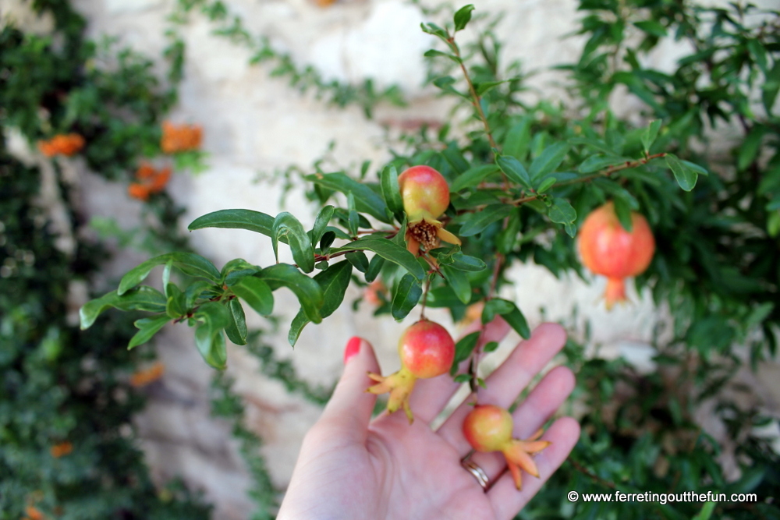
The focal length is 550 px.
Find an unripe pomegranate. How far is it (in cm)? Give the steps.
Location: (615, 249)
Opposite edges: (608, 202), (624, 301)
Size in pixels = √((624 − 608)² + (301 − 202)²) = 100 px
Physical size ≈ 7.2 cm
Distance from the camera = focal length × physical size / size in pixels = 550 × 7.2 / 100 = 39.6 cm
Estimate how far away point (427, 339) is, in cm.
29.9
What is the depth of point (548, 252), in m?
0.402
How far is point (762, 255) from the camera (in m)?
0.471
